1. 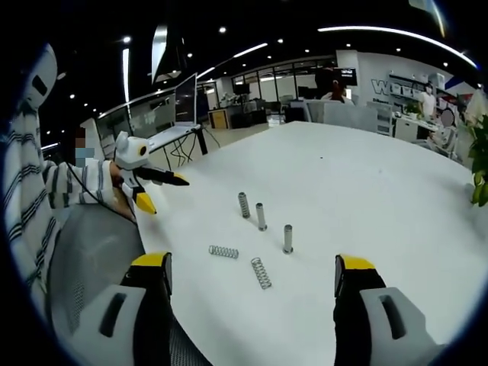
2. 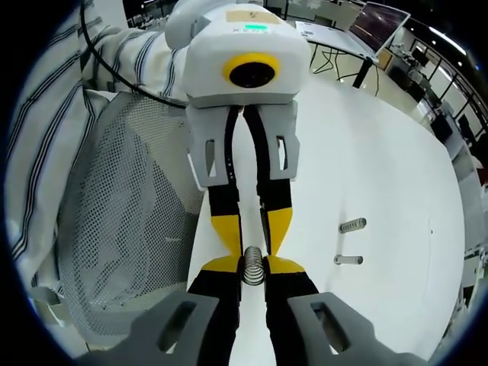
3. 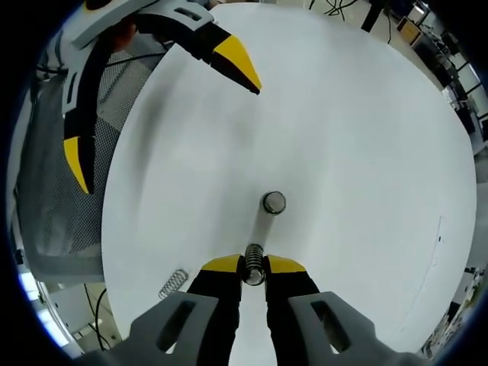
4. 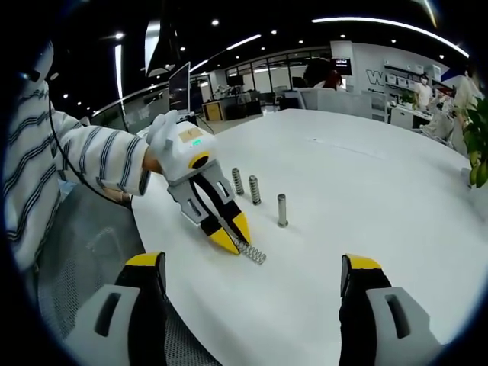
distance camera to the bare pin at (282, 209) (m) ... 0.232
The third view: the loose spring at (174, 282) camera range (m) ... 0.140
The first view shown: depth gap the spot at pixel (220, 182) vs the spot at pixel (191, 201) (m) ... 0.070
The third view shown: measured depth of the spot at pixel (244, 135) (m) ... 0.159
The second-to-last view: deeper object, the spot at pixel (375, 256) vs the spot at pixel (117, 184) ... spot at pixel (117, 184)
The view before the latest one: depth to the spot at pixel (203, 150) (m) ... 0.159
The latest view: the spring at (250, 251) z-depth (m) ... 0.221
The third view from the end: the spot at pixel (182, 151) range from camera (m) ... 0.261
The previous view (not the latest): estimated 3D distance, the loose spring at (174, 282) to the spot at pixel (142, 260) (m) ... 0.052
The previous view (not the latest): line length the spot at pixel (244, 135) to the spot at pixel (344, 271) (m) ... 0.183
